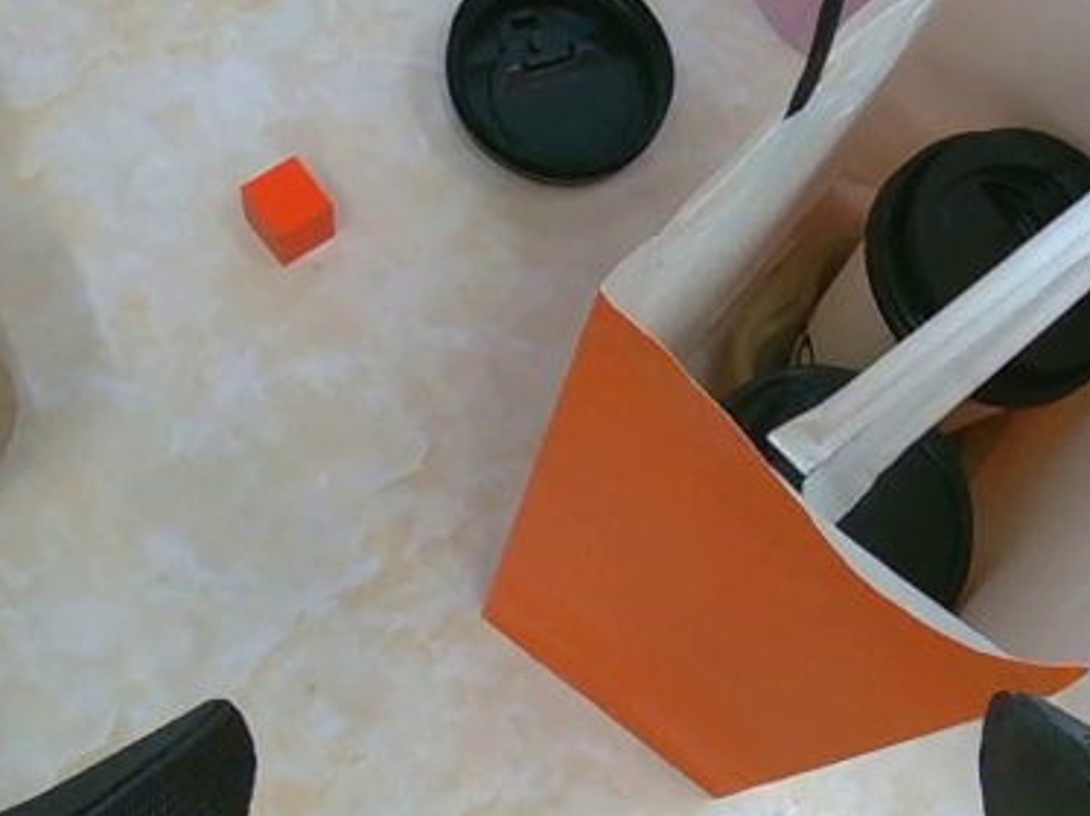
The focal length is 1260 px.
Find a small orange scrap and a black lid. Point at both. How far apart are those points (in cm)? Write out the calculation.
Small orange scrap: pixel (289, 211), depth ~ 46.8 cm
Black lid: pixel (555, 36), depth ~ 51.7 cm
Difference in the image plane ~ 12.9 cm
Depth difference = 51.7 - 46.8 = 4.9 cm
Distance = sqrt(difference in the image plane**2 + depth difference**2) = sqrt(12.9**2 + 4.9**2) = 13.8 cm
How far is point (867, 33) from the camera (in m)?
0.253
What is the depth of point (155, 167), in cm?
48.9
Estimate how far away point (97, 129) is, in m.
0.489
